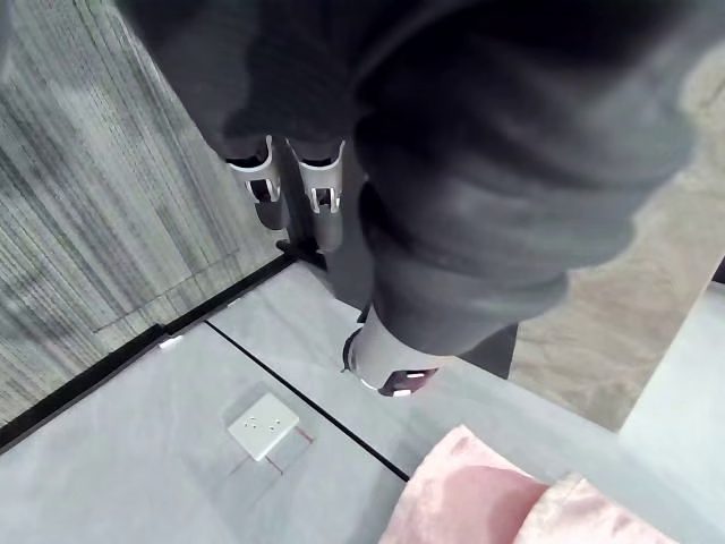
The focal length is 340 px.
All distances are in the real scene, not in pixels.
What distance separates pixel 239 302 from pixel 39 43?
0.50m

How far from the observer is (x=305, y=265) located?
0.82 m

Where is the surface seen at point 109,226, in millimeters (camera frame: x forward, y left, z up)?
(597, 460, 103)

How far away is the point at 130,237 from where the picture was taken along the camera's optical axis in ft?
2.06

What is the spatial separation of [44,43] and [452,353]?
27.31 inches

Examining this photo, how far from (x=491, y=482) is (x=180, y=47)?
458 millimetres

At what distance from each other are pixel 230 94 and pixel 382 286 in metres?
0.05

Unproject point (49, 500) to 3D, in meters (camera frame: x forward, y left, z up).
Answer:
(0.473, 0.455, -0.302)

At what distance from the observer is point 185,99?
0.221 feet

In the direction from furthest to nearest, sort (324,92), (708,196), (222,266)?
(222,266) → (708,196) → (324,92)

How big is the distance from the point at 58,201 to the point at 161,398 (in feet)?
1.16

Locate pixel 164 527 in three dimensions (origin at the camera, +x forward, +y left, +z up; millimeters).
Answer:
(431, 262, -305)

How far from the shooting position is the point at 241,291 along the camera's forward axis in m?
0.78

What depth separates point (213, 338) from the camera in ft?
2.23

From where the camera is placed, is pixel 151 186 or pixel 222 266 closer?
pixel 151 186

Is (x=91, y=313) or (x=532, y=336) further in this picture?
(x=91, y=313)

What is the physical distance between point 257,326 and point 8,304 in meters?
0.38

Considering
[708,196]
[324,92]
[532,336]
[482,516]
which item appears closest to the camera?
[324,92]

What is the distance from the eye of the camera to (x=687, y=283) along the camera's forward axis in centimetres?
31.1

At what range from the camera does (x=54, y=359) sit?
607 mm

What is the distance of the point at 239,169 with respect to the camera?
119mm

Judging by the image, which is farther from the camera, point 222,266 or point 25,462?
point 222,266

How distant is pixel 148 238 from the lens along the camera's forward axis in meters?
0.65
